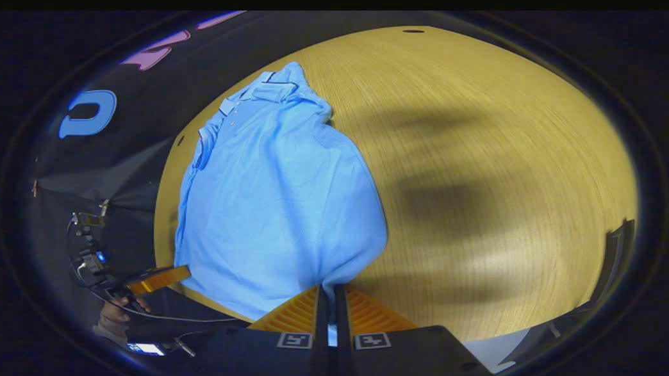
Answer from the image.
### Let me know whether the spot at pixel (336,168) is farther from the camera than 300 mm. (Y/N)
N

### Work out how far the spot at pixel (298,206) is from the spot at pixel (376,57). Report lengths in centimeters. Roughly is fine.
26 cm

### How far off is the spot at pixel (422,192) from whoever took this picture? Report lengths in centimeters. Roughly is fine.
15 cm

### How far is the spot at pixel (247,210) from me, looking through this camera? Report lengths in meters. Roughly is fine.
0.23 m

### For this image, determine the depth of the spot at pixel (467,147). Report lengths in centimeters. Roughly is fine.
14 cm

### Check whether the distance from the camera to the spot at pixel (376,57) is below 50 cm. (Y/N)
Y

